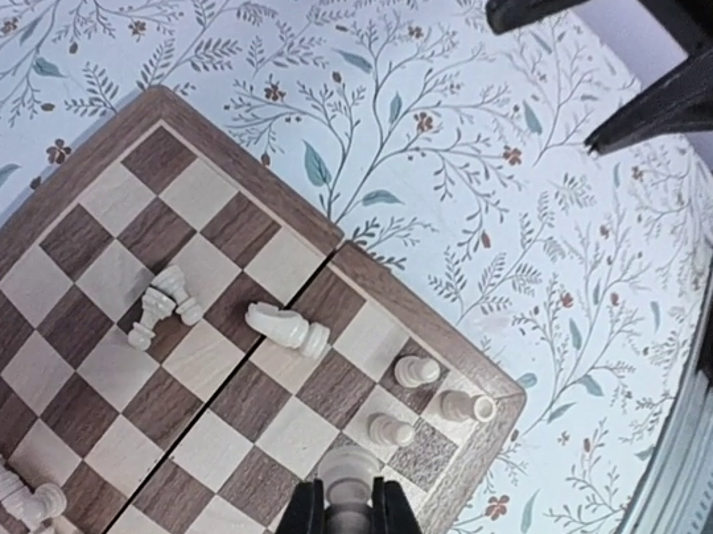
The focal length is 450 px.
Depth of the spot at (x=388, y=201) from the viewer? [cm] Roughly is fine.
Roughly 28 centimeters from the viewpoint.
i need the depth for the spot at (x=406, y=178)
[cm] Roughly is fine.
The camera is 29 centimeters from the spot at (x=406, y=178).
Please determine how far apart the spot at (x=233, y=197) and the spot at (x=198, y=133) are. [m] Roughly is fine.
0.04 meters or so.
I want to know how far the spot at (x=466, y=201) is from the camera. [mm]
Maybe 298 millimeters.
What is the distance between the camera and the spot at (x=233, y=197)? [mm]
Roughly 223 millimeters from the viewpoint.
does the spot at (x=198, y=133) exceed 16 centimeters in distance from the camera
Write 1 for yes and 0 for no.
1
